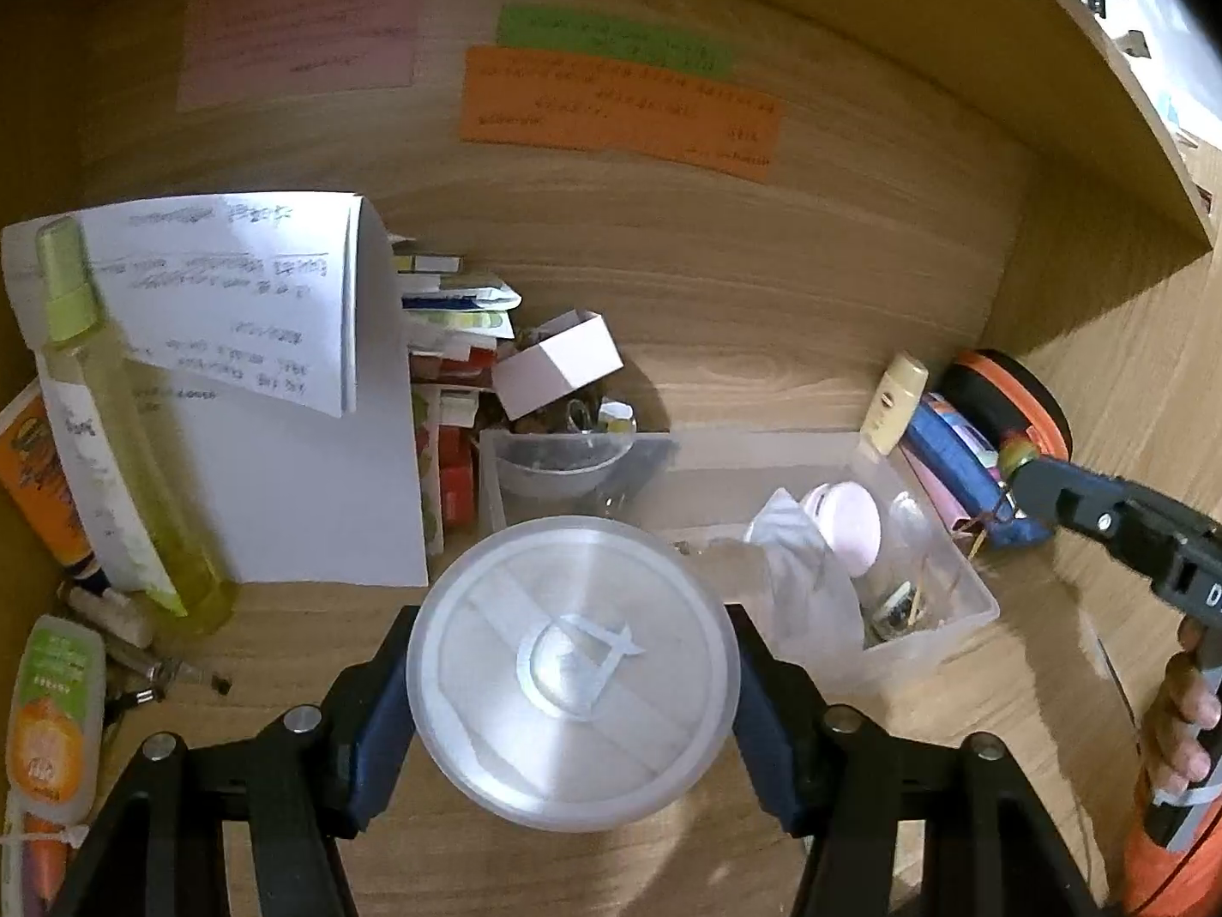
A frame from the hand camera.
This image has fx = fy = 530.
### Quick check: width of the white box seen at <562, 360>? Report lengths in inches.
1.3 inches

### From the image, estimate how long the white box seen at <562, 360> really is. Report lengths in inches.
2.8 inches

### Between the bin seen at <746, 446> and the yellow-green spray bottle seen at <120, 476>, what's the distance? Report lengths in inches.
12.8 inches

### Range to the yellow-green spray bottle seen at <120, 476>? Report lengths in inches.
6.2 inches

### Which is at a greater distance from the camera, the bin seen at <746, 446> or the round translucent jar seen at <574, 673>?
the bin

